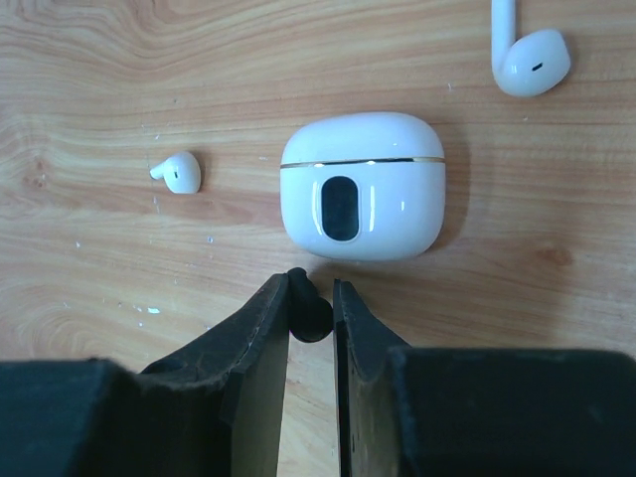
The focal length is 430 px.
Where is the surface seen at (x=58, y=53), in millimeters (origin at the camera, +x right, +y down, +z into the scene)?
(-145, -104, 239)

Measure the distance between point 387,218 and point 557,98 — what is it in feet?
0.19

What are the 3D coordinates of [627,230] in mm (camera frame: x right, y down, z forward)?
(81, -2, 108)

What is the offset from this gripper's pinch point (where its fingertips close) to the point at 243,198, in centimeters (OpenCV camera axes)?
(-2.8, -3.4, 2.6)

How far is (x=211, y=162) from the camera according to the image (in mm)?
183

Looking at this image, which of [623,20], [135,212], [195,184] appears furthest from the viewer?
[135,212]

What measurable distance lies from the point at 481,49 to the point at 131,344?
0.679 ft

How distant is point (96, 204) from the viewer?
23.0cm

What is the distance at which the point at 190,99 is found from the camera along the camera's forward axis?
18.7 cm

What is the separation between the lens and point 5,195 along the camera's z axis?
11.14 inches

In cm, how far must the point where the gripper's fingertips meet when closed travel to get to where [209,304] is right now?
6.2

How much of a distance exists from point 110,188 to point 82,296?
0.07 metres

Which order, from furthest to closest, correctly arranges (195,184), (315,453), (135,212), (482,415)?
(135,212) > (195,184) > (315,453) > (482,415)

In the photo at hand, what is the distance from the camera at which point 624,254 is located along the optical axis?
4.28 inches

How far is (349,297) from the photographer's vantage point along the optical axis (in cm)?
11.7

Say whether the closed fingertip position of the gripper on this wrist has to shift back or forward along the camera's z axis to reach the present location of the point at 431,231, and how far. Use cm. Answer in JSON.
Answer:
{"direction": "back", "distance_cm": 3.0}

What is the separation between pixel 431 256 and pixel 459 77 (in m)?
0.06

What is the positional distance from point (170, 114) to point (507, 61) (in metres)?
0.14

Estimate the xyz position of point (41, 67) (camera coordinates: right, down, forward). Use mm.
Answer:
(-161, -100, 249)

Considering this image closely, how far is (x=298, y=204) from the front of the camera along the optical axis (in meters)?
0.13

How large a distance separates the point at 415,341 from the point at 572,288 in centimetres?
5.0

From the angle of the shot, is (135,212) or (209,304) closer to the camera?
(209,304)

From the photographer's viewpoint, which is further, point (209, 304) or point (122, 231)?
point (122, 231)

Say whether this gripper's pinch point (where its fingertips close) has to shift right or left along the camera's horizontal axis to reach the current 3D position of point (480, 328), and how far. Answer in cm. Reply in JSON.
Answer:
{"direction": "right", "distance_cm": 5.2}

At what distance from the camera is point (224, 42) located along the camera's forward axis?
6.88 inches

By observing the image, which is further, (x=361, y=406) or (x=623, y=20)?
(x=623, y=20)

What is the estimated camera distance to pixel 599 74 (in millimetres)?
108
